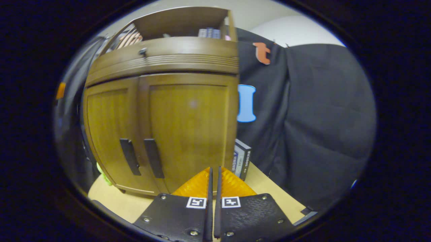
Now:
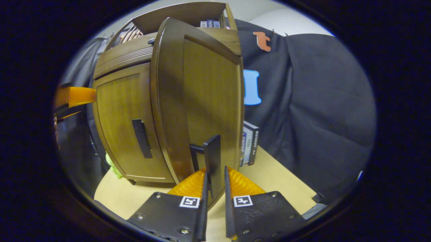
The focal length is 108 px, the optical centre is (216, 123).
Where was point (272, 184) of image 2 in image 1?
hidden
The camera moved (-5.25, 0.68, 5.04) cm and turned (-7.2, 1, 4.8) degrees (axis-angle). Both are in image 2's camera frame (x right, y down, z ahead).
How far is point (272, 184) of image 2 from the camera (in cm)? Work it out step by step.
In image 1: hidden, so can't triangulate
Depth: about 36.7 cm
